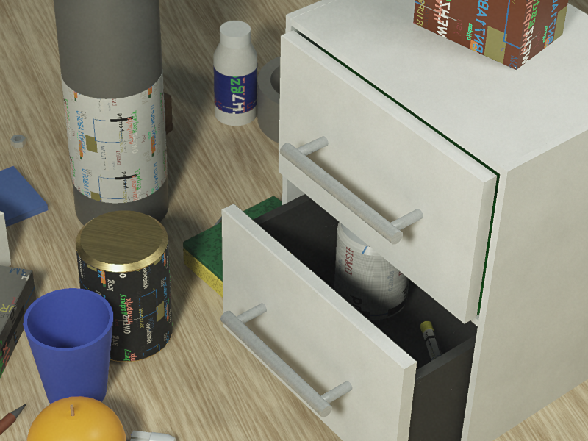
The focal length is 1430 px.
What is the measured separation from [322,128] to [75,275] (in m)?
0.317

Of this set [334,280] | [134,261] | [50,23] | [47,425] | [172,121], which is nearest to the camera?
[47,425]

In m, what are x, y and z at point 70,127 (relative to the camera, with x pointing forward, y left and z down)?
(1.257, 0.197, -0.082)

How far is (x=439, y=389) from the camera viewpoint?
1056 mm

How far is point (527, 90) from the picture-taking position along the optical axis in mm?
1004

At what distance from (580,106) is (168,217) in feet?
1.553

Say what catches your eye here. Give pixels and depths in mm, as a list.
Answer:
- nut [18, 141]: 1406 mm
- can [129, 279]: 1127 mm

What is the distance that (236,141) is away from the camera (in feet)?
4.674

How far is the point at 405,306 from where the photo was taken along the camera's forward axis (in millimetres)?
1237

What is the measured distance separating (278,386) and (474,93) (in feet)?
1.042

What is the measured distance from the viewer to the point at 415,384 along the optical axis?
103.0cm

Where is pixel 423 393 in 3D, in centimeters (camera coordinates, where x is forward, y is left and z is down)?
(104.4, -9.5, 12.7)

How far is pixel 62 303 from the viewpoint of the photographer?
1142 mm

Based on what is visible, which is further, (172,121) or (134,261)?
(172,121)

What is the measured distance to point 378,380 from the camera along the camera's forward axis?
1039mm

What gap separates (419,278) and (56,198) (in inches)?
17.49

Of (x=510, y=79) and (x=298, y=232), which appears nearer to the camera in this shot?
(x=510, y=79)

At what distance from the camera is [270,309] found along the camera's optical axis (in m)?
1.131
